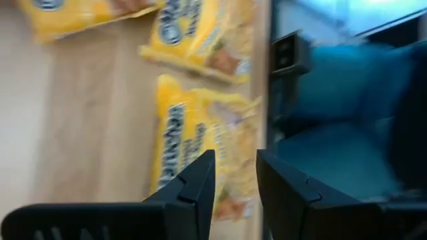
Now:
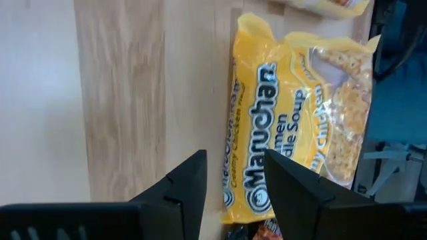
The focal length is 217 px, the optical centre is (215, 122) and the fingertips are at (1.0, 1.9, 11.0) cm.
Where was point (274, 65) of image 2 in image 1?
[182, 106]
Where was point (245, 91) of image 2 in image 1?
[160, 122]
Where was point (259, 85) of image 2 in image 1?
[170, 118]
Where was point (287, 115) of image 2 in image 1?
[191, 140]
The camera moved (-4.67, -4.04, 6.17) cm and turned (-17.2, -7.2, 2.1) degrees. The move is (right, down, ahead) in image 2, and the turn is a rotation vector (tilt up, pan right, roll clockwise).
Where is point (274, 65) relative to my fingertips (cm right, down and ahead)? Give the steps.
In image 1: (182, 106)
Lens distortion: small
Corrected for the turn = (182, 106) rotated by (17.2, 7.2, -2.1) degrees = (207, 38)
Parallax in x = 207 - 274 = -67 px
Pixels from centre = 207 - 215 = -8 px
Depth = (focal length * move right - pixels from centre * move ahead) / parallax = (217 * (-4.67) - (-8) * 6.17) / (-67) = (-1013.39 - (-49.36)) / (-67) = -964.03 / (-67) = 14.4 cm
Right of the camera = (x - centre x) * depth / focal length = (274 - 215) * 14.4 / 217 = 3.9 cm
Down from the camera = (y - centre y) * depth / focal length = (65 - 122) * 14.4 / 217 = -3.8 cm
From the fingertips = (right, down, depth) - fingertips = (3.9, -3.8, 14.4) - (1.0, 1.9, 11.0) = (2.9, -5.7, 3.4) cm
Between the fingers? no
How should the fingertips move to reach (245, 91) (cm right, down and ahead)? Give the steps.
In image 1: (160, 122)
Lens distortion: small
Corrected for the turn = (160, 122) rotated by (17.2, 7.2, -2.1) degrees = (185, 57)
Parallax in x = 185 - 245 = -60 px
Pixels from centre = 185 - 215 = -30 px
Depth = (focal length * move right - pixels from centre * move ahead) / parallax = (217 * (-4.67) - (-30) * 6.17) / (-60) = (-1013.39 - (-185.1)) / (-60) = -828.29 / (-60) = 13.8 cm
Right of the camera = (x - centre x) * depth / focal length = (245 - 215) * 13.8 / 217 = 1.9 cm
Down from the camera = (y - centre y) * depth / focal length = (91 - 122) * 13.8 / 217 = -2.0 cm
From the fingertips = (right, down, depth) - fingertips = (1.9, -2.0, 13.8) - (1.0, 1.9, 11.0) = (0.9, -3.9, 2.8) cm
Between the fingers? no
